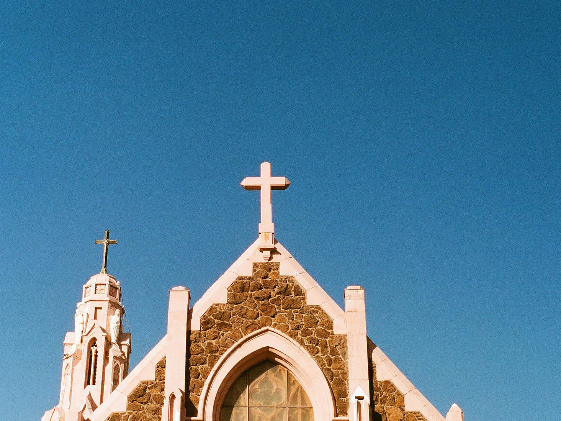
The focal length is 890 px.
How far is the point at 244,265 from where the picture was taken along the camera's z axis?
56.9 ft

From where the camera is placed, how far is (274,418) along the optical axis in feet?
53.0

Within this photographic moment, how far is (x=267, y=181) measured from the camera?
1820 centimetres

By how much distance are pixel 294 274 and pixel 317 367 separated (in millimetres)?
1951

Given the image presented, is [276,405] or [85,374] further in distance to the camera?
[85,374]

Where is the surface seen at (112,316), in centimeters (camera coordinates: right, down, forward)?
(-666, 421, 3496)

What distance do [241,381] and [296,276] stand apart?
2.29 meters

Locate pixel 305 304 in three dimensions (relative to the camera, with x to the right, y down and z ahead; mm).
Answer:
(470, 1801, 16983)

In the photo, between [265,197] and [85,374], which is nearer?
[265,197]

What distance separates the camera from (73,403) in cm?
3269

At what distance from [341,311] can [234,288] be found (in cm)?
210

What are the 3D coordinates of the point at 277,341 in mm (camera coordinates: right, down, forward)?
(-64, 2464, 16569)

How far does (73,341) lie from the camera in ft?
115

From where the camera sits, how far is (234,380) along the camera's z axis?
1649 cm

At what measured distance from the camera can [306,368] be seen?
53.7 feet

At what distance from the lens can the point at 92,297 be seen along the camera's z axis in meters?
34.9

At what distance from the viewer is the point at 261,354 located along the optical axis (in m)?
16.6

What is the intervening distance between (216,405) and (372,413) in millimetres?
2821

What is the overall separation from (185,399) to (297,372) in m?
2.16

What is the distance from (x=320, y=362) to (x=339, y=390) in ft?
1.99

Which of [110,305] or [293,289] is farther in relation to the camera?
[110,305]
